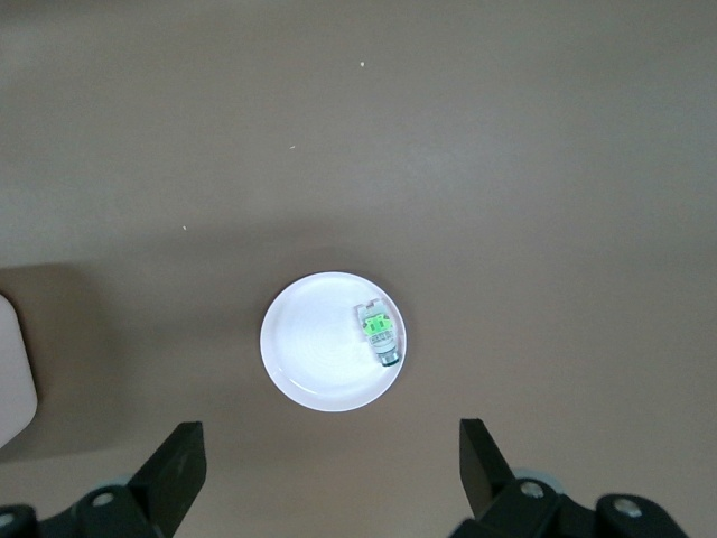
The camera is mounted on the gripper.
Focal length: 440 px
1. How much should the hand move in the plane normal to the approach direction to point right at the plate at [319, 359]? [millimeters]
Move the gripper 39mm to the left and 102mm down.
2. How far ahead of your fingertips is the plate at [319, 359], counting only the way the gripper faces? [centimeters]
Looks like 39.4cm.
